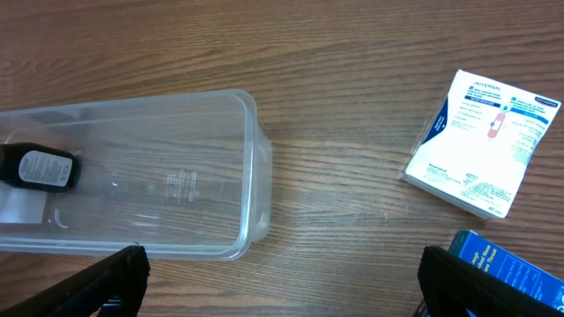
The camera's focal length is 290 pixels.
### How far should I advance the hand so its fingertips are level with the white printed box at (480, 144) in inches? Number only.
5.8

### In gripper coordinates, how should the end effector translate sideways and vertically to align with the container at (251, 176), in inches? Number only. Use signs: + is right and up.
(-0.9, -1.2)

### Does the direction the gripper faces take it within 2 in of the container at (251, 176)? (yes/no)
yes

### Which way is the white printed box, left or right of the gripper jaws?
right

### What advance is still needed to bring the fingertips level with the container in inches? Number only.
4.6

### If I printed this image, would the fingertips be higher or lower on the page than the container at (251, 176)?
lower

